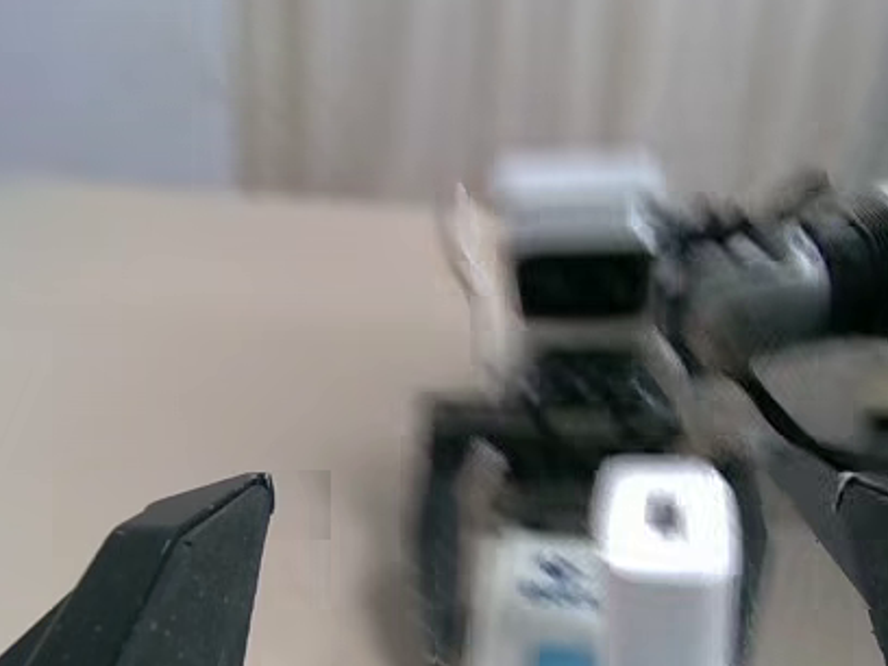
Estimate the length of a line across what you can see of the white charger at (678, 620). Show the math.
Physical size ≈ 2.4 cm
Endpoints: (603, 620), (734, 620)
Size in the image = 734 - 603 = 131 px
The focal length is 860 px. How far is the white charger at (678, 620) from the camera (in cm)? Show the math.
Depth = focal length · physical size / size in the image = 860 · 2.4 / 131 = 15.8 cm
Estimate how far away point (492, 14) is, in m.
1.277
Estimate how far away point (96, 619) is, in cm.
6.8
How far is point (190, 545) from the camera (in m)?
0.079
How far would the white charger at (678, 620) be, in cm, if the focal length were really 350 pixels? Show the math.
Depth = focal length · physical size / size in the image = 350 · 2.4 / 131 = 6.4 cm
